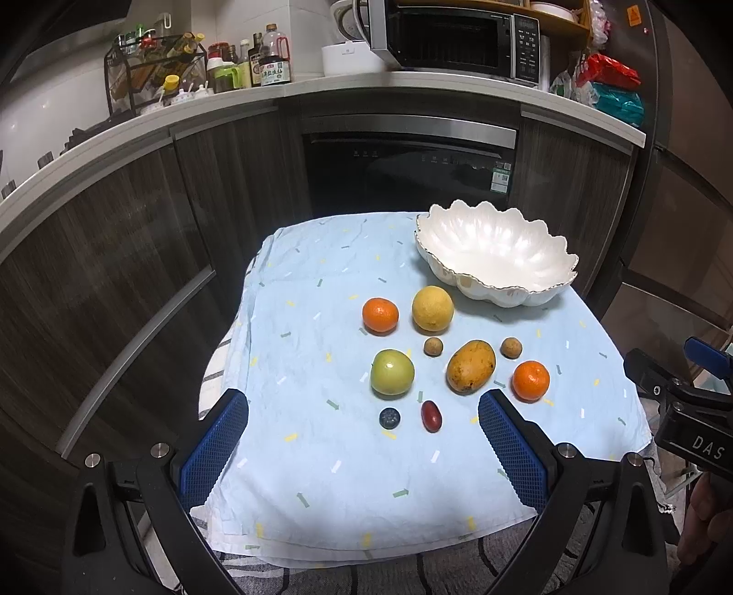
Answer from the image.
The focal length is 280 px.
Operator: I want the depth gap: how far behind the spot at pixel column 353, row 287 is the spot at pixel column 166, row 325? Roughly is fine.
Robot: 8 centimeters.
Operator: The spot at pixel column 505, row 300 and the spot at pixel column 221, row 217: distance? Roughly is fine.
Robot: 62 centimeters.
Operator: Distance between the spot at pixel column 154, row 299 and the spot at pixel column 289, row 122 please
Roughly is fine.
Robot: 61 centimeters.
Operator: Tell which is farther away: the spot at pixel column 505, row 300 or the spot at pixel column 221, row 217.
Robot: The spot at pixel column 221, row 217.
